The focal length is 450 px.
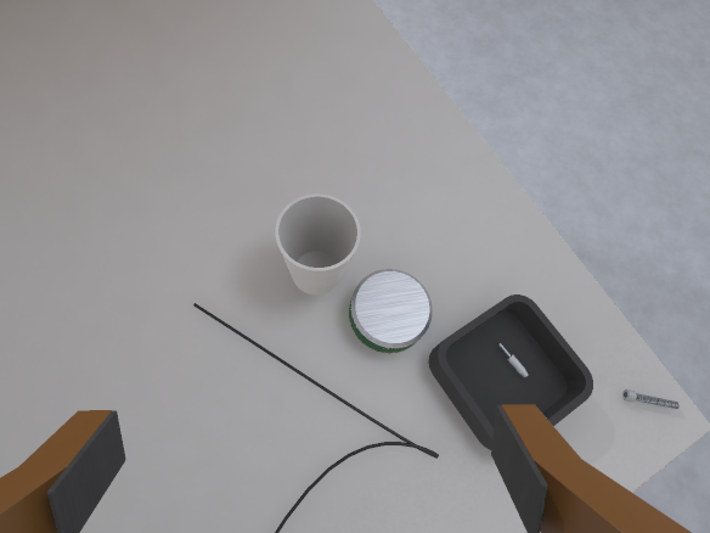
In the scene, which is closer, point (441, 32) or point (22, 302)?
point (22, 302)

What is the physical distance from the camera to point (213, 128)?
0.564 meters

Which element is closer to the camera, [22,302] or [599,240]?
[22,302]

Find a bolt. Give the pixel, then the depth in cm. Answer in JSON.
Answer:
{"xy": [648, 399], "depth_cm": 48.0}

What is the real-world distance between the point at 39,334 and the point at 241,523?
278 millimetres

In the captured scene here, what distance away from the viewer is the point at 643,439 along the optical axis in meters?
0.473

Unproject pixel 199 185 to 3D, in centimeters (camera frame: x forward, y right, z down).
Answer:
(53.2, -18.4, -9.6)

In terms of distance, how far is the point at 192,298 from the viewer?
0.481m

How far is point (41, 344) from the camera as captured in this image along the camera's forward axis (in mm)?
448

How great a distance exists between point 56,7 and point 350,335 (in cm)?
60.1

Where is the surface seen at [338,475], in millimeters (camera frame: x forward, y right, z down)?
(432, -16, 201)

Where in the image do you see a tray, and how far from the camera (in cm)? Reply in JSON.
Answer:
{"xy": [499, 377], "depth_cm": 47.9}

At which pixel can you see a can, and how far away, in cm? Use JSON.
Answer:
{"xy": [389, 310], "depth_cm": 46.1}

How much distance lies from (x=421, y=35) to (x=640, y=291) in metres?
1.032

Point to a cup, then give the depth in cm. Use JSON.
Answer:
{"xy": [317, 241], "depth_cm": 49.3}

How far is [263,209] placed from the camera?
0.529m

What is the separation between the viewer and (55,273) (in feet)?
1.564

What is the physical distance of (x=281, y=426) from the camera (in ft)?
1.453

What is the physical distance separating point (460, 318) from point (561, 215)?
948 mm

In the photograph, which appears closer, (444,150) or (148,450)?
(148,450)

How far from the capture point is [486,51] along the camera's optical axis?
1511mm
